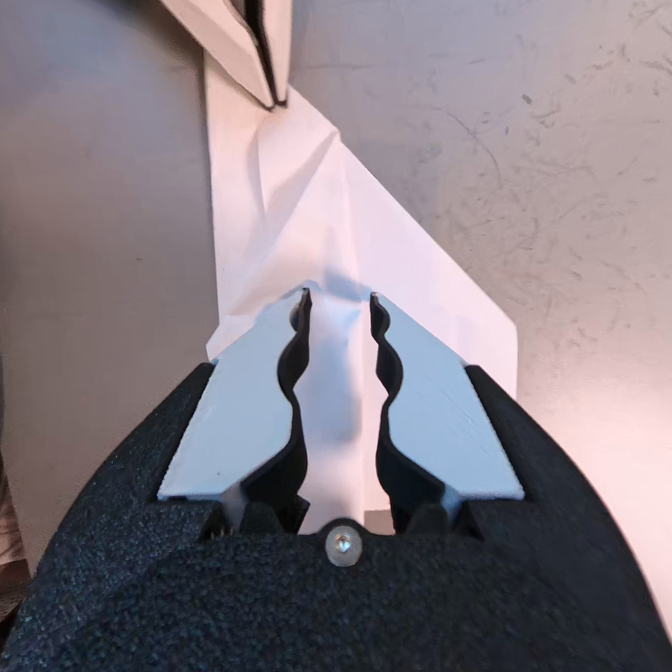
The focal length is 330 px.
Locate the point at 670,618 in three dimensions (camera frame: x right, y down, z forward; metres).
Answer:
(0.180, 0.152, 0.177)

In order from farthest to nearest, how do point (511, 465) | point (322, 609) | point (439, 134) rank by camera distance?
point (439, 134), point (511, 465), point (322, 609)

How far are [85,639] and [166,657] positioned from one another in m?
0.011

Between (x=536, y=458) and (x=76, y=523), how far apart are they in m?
0.088

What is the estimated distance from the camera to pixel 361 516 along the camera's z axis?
0.167m

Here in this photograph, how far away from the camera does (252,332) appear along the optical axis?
0.109m

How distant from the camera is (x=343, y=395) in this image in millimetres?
161

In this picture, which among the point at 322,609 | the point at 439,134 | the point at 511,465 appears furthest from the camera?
the point at 439,134

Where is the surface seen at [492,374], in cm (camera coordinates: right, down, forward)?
(7.7, 1.9, 16.2)

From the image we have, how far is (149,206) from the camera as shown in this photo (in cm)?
15.0

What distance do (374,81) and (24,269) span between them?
177mm

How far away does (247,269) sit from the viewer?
0.505 feet

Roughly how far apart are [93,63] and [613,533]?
0.231 meters

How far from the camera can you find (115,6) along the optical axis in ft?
0.464

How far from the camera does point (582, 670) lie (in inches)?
1.58

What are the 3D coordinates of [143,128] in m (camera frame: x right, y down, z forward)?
(-0.084, -0.091, 0.147)

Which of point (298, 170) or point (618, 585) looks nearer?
point (618, 585)

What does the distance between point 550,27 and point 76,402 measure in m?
0.275

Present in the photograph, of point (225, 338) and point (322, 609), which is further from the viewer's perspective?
point (225, 338)

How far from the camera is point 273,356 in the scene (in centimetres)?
9.8

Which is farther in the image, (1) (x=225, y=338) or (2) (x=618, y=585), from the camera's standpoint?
(1) (x=225, y=338)

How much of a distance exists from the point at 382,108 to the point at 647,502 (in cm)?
23.6

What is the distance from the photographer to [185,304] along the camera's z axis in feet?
0.509
